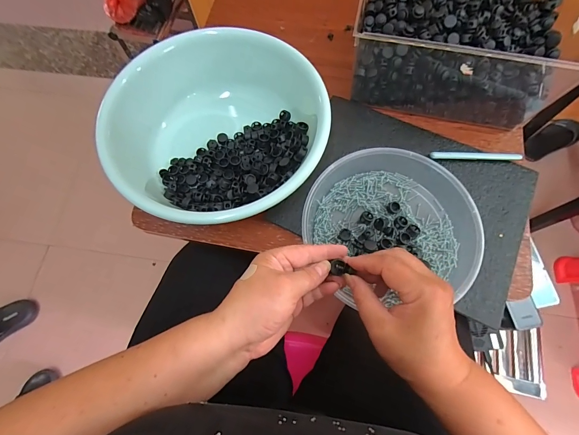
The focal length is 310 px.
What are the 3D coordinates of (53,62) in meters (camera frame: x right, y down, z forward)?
(-1.343, -0.884, 1.747)

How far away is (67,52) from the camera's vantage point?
5.433ft

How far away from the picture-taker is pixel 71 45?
168.1 centimetres

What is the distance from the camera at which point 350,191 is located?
45.9cm

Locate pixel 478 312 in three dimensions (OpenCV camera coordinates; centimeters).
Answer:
(24.8, 12.5, 40.2)

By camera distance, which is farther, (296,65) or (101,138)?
(296,65)

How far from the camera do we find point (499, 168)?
1.575ft

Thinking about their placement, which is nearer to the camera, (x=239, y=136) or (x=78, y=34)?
(x=239, y=136)

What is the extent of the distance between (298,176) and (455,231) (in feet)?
0.778

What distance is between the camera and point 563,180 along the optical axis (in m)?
1.138

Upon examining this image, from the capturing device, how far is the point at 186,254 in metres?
0.519

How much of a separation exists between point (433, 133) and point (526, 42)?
0.180 meters

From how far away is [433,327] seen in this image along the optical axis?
23.6 centimetres

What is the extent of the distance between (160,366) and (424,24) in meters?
0.565

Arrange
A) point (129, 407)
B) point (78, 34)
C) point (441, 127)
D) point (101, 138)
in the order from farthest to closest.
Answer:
point (78, 34) > point (441, 127) > point (101, 138) > point (129, 407)

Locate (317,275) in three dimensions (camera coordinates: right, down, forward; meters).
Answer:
(0.027, 0.055, 0.293)

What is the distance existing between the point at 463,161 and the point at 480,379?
1.130ft

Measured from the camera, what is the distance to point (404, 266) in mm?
255

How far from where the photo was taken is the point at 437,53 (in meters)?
0.451

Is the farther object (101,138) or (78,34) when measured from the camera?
(78,34)

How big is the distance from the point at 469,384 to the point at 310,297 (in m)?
0.147

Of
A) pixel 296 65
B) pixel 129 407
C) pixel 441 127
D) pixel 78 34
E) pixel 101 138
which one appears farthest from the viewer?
pixel 78 34

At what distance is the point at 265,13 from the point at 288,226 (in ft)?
1.605
